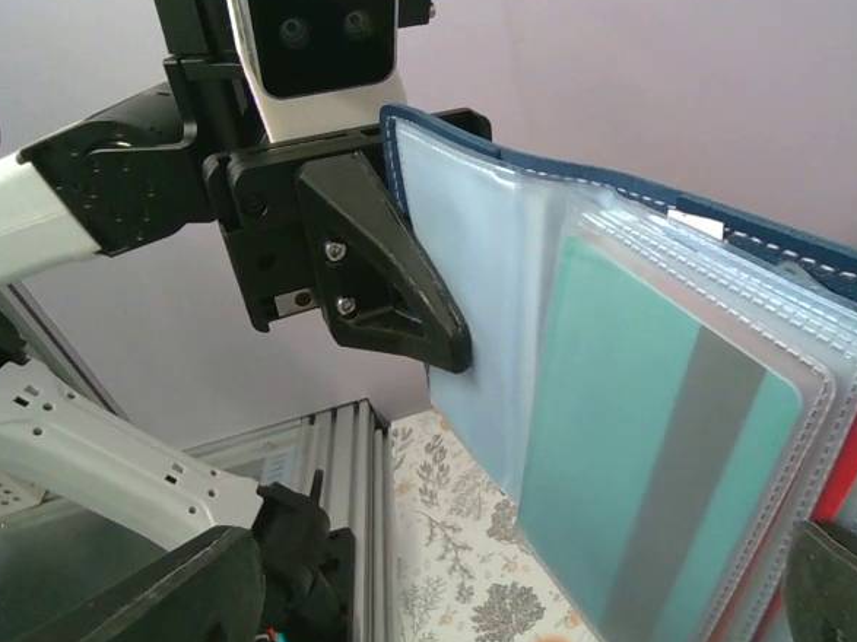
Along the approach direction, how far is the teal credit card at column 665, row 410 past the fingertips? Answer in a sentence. Only counting the approach direction, the teal credit card at column 665, row 410 is forward of the fingertip plane by 2.3 centimeters.
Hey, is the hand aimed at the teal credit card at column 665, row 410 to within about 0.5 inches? no
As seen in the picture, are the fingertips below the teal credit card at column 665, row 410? Yes.
